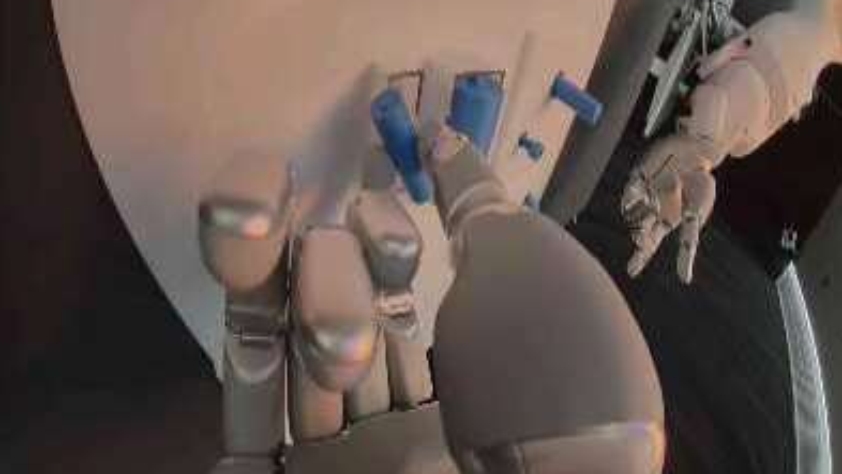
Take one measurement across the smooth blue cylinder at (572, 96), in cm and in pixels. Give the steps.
Physical size ≈ 4.3 cm
Opposite edges: (555, 81), (598, 117)
Size in pixels = sqrt((598 - 555)^2 + (117 - 81)^2) = 56 px
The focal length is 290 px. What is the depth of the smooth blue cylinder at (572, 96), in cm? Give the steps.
Depth = focal length * physical size / size in pixels = 290 * 4.3 / 56 = 22.3 cm
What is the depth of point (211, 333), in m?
0.123
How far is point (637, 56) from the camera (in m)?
0.393
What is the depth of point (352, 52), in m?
0.108
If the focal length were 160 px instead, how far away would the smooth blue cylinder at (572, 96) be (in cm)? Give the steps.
Depth = focal length * physical size / size in pixels = 160 * 4.3 / 56 = 12.3 cm
